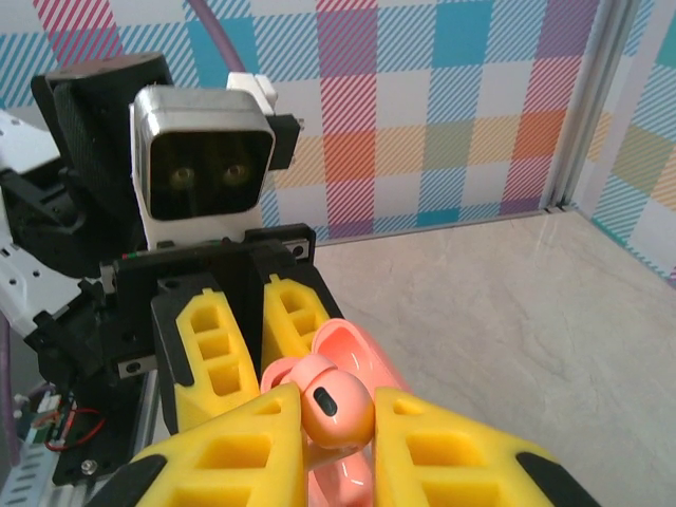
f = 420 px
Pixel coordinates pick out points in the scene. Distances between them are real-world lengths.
**What is the direct line distance between the spot at (154, 352) and the spot at (462, 207)?**
721 mm

**What is the direct line distance between the spot at (651, 400) and the spot at (319, 373)?**
516 mm

**What is the direct line distance between the spot at (641, 445) and the spot at (74, 383)?**
559 mm

**Would the spot at (462, 207) be farther from the viewpoint than the spot at (641, 445)?**
yes

**Is the spot at (319, 373) nearer to the camera than the spot at (651, 400), or the other way round?**
the spot at (319, 373)

